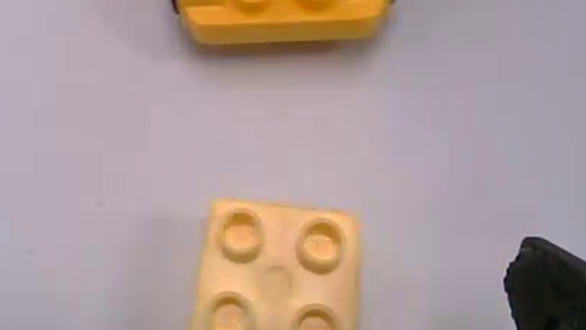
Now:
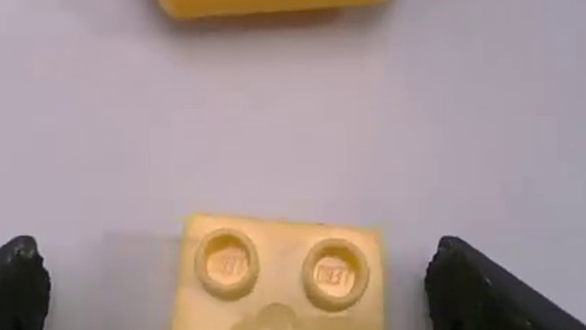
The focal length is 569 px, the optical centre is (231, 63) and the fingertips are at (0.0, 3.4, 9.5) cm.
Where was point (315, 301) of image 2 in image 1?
[306, 264]
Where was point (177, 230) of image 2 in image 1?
[202, 211]
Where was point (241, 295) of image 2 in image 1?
[250, 258]
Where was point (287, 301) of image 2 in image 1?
[285, 264]
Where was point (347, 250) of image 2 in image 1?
[331, 227]
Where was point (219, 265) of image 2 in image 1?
[234, 236]
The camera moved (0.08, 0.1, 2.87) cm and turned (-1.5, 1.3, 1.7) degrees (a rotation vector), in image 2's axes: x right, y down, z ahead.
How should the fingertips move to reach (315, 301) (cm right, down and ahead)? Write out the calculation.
Same point in image 1: (306, 264)
Lens distortion: small
Without the rotation = (306, 264) rotated by (1.5, -1.3, -1.7) degrees = (298, 245)
Disparity in y = 245 − 301 = -56 px
Pixels from centre = 245 − 63 = 182 px
Depth = (focal length × move down − pixels from centre × move ahead) / disparity = (569 × 0.1 − 182 × 2.87) / (-56) = (56.9 − 522.34) / (-56) = -465.44 / (-56) = 8.3 cm
Right of the camera = (x − centre x) × depth / focal length = (315 − 231) × 8.3 / 569 = 1.2 cm
Down from the camera = (y − centre y) × depth / focal length = (301 − 63) × 8.3 / 569 = 3.5 cm
From the fingertips = (right, down, depth) − fingertips = (1.2, 3.5, 8.3) − (0.0, 3.4, 9.5) = (1.2, 0.1, -1.2) cm
If I closed now, would that point be between the fingertips? yes
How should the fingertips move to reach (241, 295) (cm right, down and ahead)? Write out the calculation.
Same point in image 1: (250, 258)
Lens distortion: small
Without the rotation = (250, 258) rotated by (1.5, -1.3, -1.7) degrees = (242, 241)
Disparity in y = 241 − 295 = -54 px
Pixels from centre = 241 − 63 = 178 px
Depth = (focal length × move down − pixels from centre × move ahead) / disparity = (569 × 0.1 − 178 × 2.87) / (-54) = (56.9 − 510.86) / (-54) = -453.96 / (-54) = 8.4 cm
Right of the camera = (x − centre x) × depth / focal length = (241 − 231) × 8.4 / 569 = 0.1 cm
Down from the camera = (y − centre y) × depth / focal length = (295 − 63) × 8.4 / 569 = 3.4 cm
From the fingertips = (right, down, depth) − fingertips = (0.1, 3.4, 8.4) − (0.0, 3.4, 9.5) = (0.1, 0.0, -1.1) cm
If I closed now, would that point be between the fingertips? yes
